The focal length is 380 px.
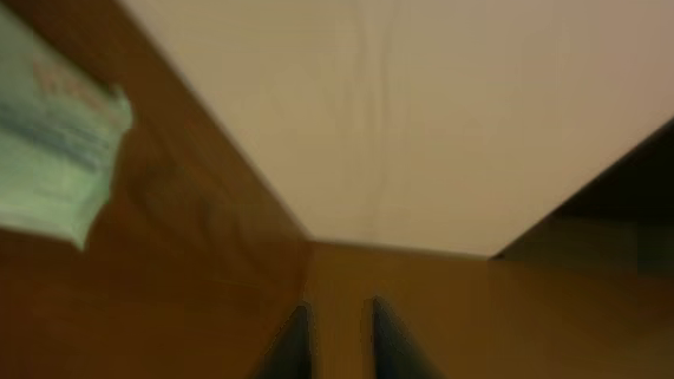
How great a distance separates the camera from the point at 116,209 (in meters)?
0.242

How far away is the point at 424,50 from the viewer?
0.227m

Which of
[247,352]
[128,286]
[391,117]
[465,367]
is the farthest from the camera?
[465,367]

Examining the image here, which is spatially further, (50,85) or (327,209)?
(327,209)

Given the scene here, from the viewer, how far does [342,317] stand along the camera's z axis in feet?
2.348

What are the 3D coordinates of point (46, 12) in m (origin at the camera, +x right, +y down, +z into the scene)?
(-0.140, -0.086, 0.181)

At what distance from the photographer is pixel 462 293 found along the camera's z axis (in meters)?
0.666

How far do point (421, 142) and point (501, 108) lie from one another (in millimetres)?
77

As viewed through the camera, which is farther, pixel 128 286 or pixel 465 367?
pixel 465 367

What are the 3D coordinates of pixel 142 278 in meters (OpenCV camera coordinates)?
(-0.142, 0.065, 0.276)

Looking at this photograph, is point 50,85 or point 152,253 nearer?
point 50,85

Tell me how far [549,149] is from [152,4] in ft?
1.006

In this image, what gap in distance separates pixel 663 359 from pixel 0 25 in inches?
32.08

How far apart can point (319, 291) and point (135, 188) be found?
0.537 m

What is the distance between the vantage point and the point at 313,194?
1.694 feet

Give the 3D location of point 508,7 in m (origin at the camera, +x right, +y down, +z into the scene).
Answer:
(0.086, -0.092, 0.193)

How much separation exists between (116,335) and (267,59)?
8.39 inches

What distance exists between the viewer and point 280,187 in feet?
1.683

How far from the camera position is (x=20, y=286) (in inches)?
7.19

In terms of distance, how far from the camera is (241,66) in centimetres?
27.4

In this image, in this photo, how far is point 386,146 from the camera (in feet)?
1.152

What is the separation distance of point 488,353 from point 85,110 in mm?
637

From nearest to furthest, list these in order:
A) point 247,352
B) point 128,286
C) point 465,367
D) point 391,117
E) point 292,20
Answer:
point 292,20 < point 128,286 < point 391,117 < point 247,352 < point 465,367
